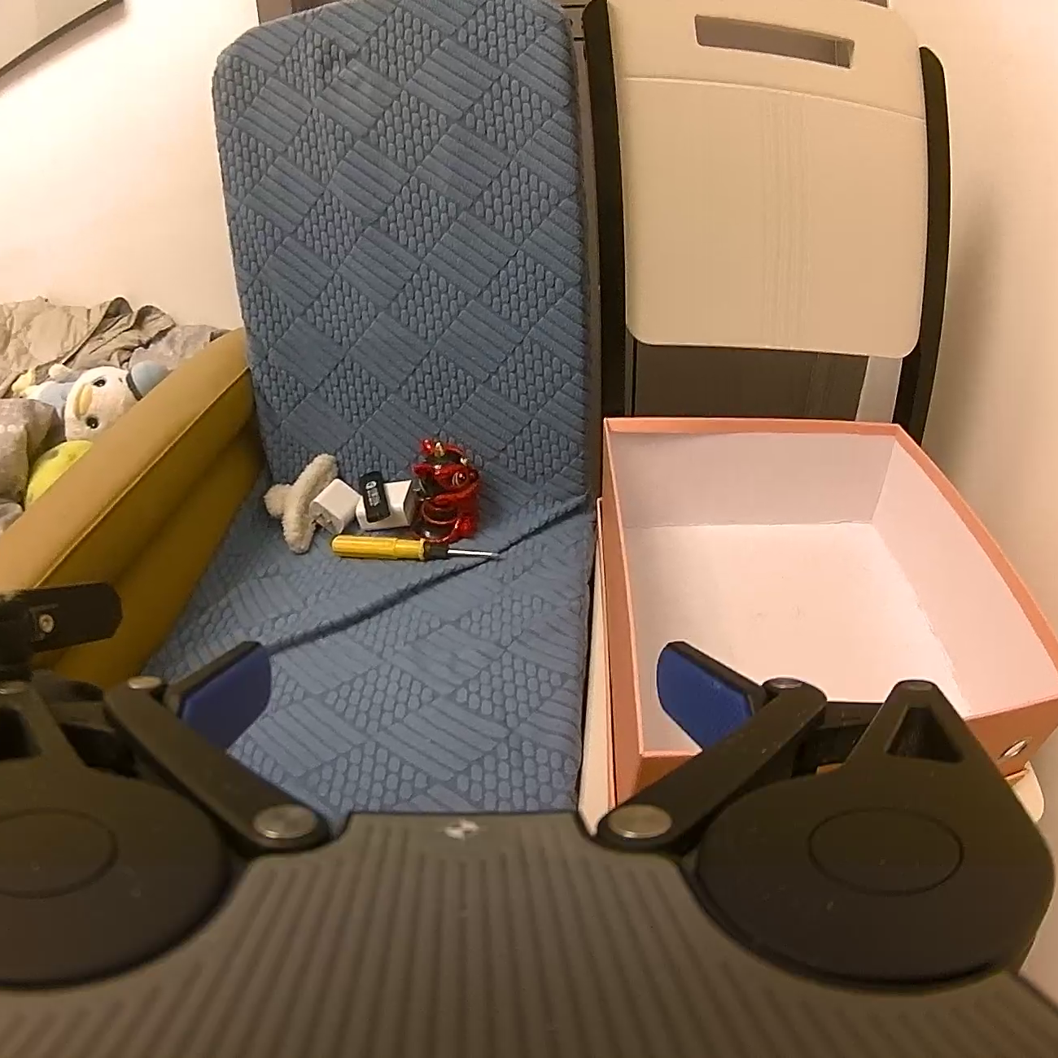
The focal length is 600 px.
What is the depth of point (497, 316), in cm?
51.8
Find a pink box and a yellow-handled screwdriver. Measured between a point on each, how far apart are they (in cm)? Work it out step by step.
Pink box: at (805, 548), depth ≈ 49.9 cm
Yellow-handled screwdriver: at (343, 545), depth ≈ 55.6 cm
Gap in the image plane ≈ 43.2 cm
Depth gap = 55.6 - 49.9 = 5.7 cm
Total distance = √(gap in the image plane² + depth gap²) = √(43.2² + 5.7²) = 43.6 cm
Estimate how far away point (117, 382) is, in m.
0.691
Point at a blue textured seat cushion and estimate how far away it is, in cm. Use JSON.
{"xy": [398, 148], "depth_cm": 46.4}
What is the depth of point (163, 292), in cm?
99.1
